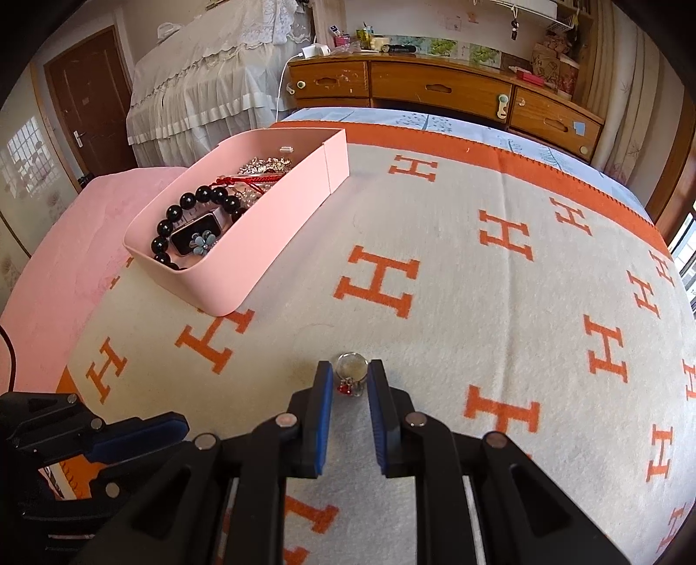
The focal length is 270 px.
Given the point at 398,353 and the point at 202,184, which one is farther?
the point at 202,184

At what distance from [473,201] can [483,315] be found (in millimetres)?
116

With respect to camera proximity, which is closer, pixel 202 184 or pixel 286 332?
pixel 286 332

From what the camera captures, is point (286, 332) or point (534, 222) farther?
point (534, 222)

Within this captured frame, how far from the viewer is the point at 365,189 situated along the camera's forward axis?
8.61 inches

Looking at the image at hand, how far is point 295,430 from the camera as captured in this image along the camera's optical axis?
0.075 m

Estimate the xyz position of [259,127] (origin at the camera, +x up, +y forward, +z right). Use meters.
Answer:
(0.747, 0.936, -0.387)

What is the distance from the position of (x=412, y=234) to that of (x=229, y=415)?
0.165 metres

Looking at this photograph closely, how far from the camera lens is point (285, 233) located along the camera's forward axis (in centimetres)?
17.9

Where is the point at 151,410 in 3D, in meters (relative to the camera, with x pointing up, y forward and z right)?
(-0.070, 0.122, -0.124)

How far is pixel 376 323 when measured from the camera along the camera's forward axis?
14.6cm

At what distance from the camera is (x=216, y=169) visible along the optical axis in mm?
227

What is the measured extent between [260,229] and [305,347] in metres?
0.077

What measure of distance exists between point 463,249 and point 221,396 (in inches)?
7.06

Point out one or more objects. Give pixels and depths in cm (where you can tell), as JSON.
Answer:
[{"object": "small ring", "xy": [350, 375]}, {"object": "pink box", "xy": [270, 244], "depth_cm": 16.8}, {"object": "blanket", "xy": [457, 261], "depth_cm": 16.6}]

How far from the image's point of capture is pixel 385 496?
0.095 meters

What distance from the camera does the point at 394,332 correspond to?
14.1 centimetres

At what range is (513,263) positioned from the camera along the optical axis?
0.162m
